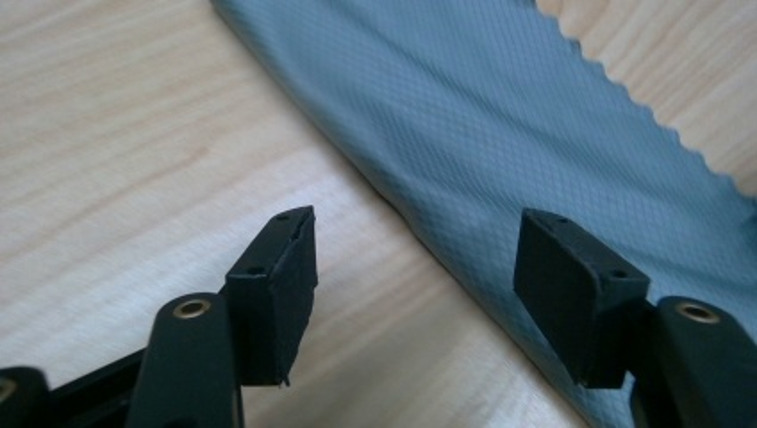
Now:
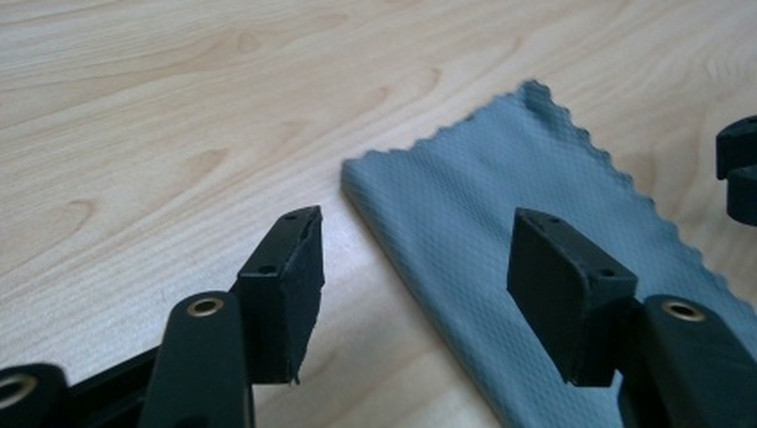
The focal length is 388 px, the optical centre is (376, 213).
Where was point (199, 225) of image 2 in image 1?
[69, 42]
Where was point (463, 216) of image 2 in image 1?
[351, 38]
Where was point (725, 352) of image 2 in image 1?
on the gripper
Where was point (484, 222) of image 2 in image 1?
[373, 43]
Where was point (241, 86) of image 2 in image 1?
out of view
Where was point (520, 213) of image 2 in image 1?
on the gripper
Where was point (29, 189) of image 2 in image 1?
out of view
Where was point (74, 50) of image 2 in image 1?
out of view
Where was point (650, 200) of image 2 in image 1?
[553, 30]
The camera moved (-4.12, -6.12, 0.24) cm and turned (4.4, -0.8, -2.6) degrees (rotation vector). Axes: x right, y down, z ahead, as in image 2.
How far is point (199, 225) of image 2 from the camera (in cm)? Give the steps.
Same point in image 1: (69, 42)
Lens distortion: small
With the camera's turn undone = (69, 42) rotated by (-4.4, 0.8, 2.6) degrees = (94, 65)
Parallax in y = 65 − 225 = -160 px
Pixels from centre = 65 − 213 = -148 px
Depth = (focal length × move down − pixels from centre × move ahead) ÷ parallax = (388 × (-6.12) − (-148) × 0.24) ÷ (-160) = (-2374.56 − (-35.52)) ÷ (-160) = -2339.04 ÷ (-160) = 14.6 cm
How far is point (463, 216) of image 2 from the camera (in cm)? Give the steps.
Same point in image 1: (351, 38)
Lens distortion: small
With the camera's turn undone = (351, 38) rotated by (-4.4, 0.8, 2.6) degrees = (364, 72)
Parallax in y = 72 − 216 = -144 px
Pixels from centre = 72 − 213 = -141 px
Depth = (focal length × move down − pixels from centre × move ahead) ÷ parallax = (388 × (-6.12) − (-141) × 0.24) ÷ (-144) = (-2374.56 − (-33.84)) ÷ (-144) = -2340.72 ÷ (-144) = 16.3 cm
